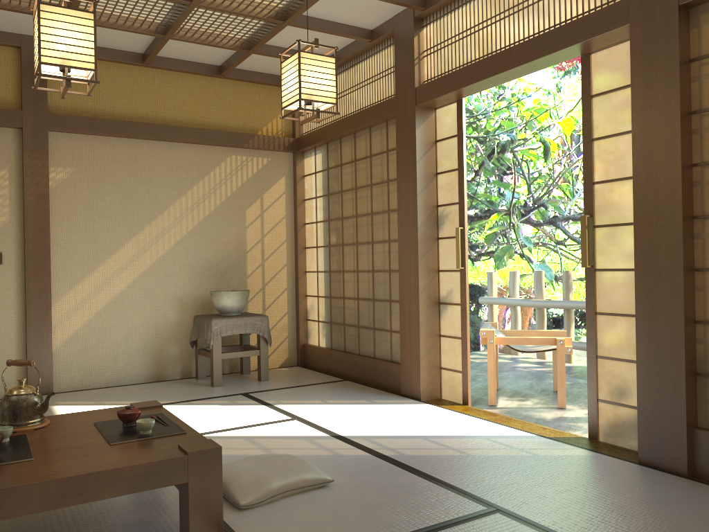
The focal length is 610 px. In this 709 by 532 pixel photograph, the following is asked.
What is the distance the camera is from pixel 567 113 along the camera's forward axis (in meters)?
9.89

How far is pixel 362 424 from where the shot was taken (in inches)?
156

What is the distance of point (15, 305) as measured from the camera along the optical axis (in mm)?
5094

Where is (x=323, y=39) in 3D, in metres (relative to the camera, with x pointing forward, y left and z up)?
(5.33, 0.27, 1.96)

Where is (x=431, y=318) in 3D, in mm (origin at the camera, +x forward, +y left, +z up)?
(4688, -584, -404)

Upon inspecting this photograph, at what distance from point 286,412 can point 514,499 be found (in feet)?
6.69

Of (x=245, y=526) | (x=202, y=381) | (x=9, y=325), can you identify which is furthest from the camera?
(x=202, y=381)

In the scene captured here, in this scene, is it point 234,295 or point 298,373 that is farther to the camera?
point 298,373

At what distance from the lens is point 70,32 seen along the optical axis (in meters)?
2.53

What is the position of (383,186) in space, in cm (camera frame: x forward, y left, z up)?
(518, -24, 67)

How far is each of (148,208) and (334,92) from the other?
121 inches

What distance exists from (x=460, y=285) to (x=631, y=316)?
1.41 m

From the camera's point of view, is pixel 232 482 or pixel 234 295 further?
pixel 234 295

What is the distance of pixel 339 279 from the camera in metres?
5.83

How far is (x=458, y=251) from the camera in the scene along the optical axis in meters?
4.46

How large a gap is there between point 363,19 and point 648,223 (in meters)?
2.92

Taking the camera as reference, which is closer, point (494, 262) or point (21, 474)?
point (21, 474)

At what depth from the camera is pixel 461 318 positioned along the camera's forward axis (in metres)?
4.52

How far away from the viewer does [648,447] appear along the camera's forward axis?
306 centimetres

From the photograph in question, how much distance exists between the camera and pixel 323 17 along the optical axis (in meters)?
4.86

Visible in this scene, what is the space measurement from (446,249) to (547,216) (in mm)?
5974

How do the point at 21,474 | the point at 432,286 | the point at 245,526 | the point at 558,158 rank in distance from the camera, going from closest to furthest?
1. the point at 21,474
2. the point at 245,526
3. the point at 432,286
4. the point at 558,158

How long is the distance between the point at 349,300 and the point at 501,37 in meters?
2.67
